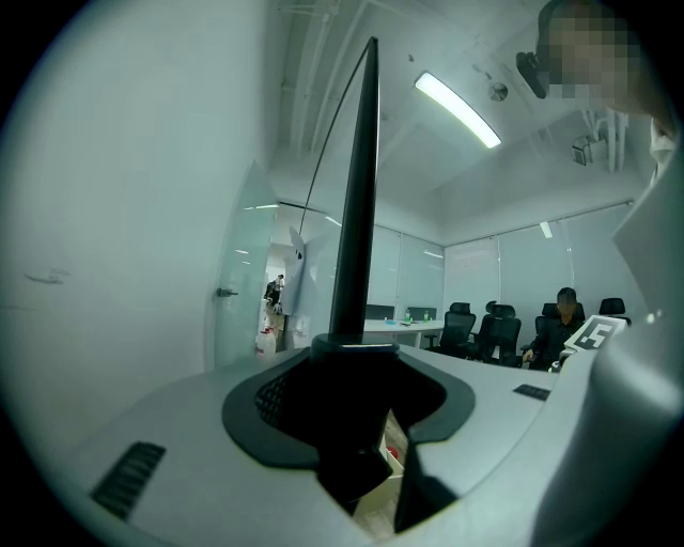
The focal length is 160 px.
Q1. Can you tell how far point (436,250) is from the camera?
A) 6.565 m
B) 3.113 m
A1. B)

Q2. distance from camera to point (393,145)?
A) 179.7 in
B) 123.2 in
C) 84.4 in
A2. C)

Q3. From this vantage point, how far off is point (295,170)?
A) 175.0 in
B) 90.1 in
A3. B)

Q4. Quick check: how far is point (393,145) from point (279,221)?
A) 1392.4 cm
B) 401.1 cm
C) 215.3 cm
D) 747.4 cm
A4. C)

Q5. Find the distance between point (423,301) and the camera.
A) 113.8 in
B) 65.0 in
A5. A)

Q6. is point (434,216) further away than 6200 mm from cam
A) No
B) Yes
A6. A)

